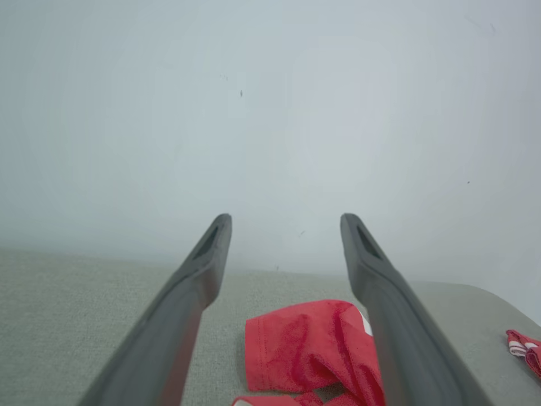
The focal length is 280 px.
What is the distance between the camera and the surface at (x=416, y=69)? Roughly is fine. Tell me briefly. That's 478 millimetres.
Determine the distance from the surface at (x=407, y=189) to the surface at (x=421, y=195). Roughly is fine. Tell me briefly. Straight line: 41 millimetres.
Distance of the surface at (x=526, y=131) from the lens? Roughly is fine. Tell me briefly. 566 millimetres.
